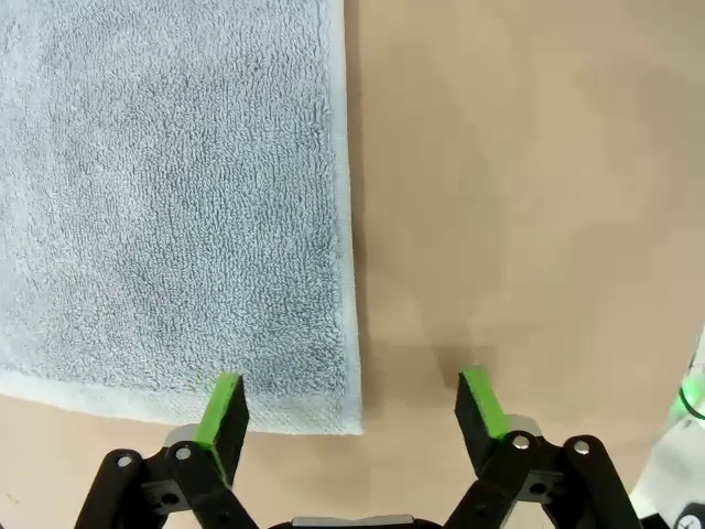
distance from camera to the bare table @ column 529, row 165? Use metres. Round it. 0.12 m
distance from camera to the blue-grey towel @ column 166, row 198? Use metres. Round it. 0.13 m
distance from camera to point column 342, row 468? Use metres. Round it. 0.17 m
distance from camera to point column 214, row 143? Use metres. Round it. 0.13 m
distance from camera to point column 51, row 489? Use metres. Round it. 0.21 m
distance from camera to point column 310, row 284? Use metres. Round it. 0.14 m
